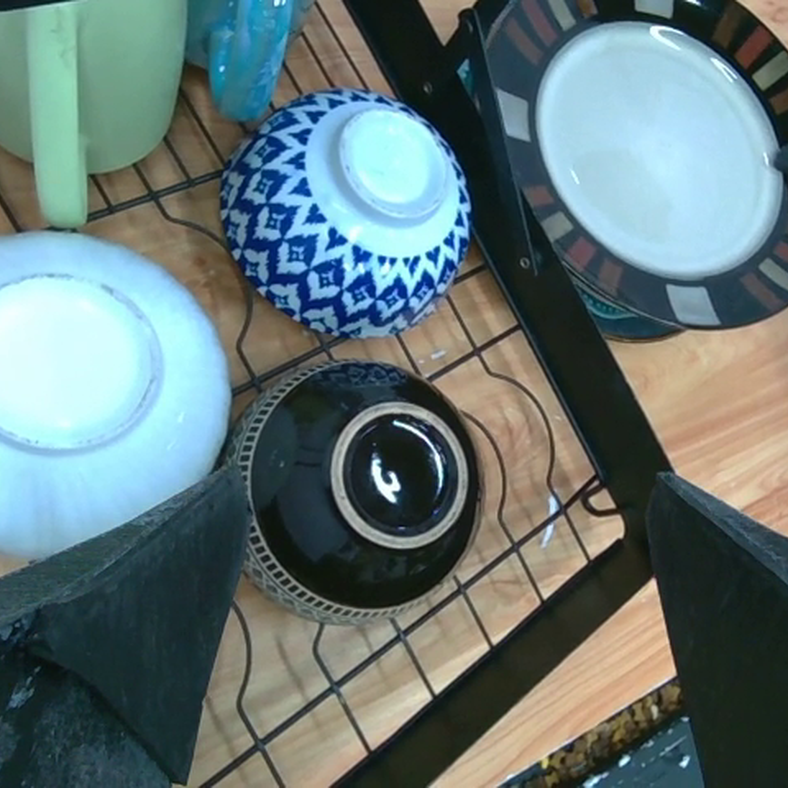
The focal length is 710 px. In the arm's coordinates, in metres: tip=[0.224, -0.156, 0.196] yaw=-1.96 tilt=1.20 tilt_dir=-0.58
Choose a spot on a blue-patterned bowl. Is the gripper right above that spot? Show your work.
Blue-patterned bowl: at (342, 189)
Spot straight below the gripper: (308, 524)
Gap right in the picture ≈ 0.004 m
Gap up in the picture ≈ 0.130 m
Picture right, in the arm's axes = (cos(yaw), sin(yaw)) = (cos(-1.96), sin(-1.96)) = (-0.379, -0.925)
Picture up, in the arm's axes = (-sin(yaw), cos(yaw)) = (0.925, -0.379)
Move = gap right × picture right + gap up × picture up = 0.004 × (-0.379, -0.925) + 0.130 × (0.925, -0.379) = (0.119, -0.053) m
Target = tip + move = (0.224, -0.156) + (0.119, -0.053) = (0.343, -0.209) m
Distance to move = √(0.119² + (-0.053)²) = 0.130 m
Lined up (within 0.02 m)? 0.130 ≥ 0.02, so no
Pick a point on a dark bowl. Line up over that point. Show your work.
Dark bowl: at (352, 450)
Spot straight below the gripper: (308, 524)
Gap right in the picture ≈ 0.011 m
Gap up in the picture ≈ 0.025 m
Picture right, in the arm's axes = (cos(yaw), sin(yaw)) = (cos(-1.96), sin(-1.96)) = (-0.379, -0.925)
Picture up, in the arm's axes = (-sin(yaw), cos(yaw)) = (0.925, -0.379)
Move = gap right × picture right + gap up × picture up = 0.011 × (-0.379, -0.925) + 0.025 × (0.925, -0.379) = (0.019, -0.020) m
Target = tip + move = (0.224, -0.156) + (0.019, -0.020) = (0.243, -0.176) m
Distance to move = √(0.019² + (-0.020)²) = 0.028 m
Lined up to begin with (within 0.02 m)? 0.028 ≥ 0.02, so no
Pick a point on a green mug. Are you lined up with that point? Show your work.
Green mug: at (66, 66)
Spot straight below the gripper: (308, 524)
Gap right in the picture ≈ -0.092 m
Gap up in the picture ≈ 0.129 m
Picture right, in the arm's axes = (cos(yaw), sin(yaw)) = (cos(-1.96), sin(-1.96)) = (-0.379, -0.925)
Picture up, in the arm's axes = (-sin(yaw), cos(yaw)) = (0.925, -0.379)
Move = gap right × picture right + gap up × picture up = -0.092 × (-0.379, -0.925) + 0.129 × (0.925, -0.379) = (0.154, 0.036) m
Target = tip + move = (0.224, -0.156) + (0.154, 0.036) = (0.378, -0.120) m
Distance to move = √(0.154² + 0.036²) = 0.158 m
Lined up (within 0.02 m)? 0.158 ≥ 0.02, so no
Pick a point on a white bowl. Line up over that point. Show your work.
White bowl: at (43, 389)
Spot straight below the gripper: (308, 524)
Gap right in the picture ≈ -0.085 m
Gap up in the picture ≈ 0.032 m
Picture right, in the arm's axes = (cos(yaw), sin(yaw)) = (cos(-1.96), sin(-1.96)) = (-0.379, -0.925)
Picture up, in the arm's axes = (-sin(yaw), cos(yaw)) = (0.925, -0.379)
Move = gap right × picture right + gap up × picture up = -0.085 × (-0.379, -0.925) + 0.032 × (0.925, -0.379) = (0.062, 0.066) m
Target = tip + move = (0.224, -0.156) + (0.062, 0.066) = (0.286, -0.090) m
Distance to move = √(0.062² + 0.066²) = 0.091 m
Lined up to begin with (within 0.02 m)? 0.091 ≥ 0.02, so no
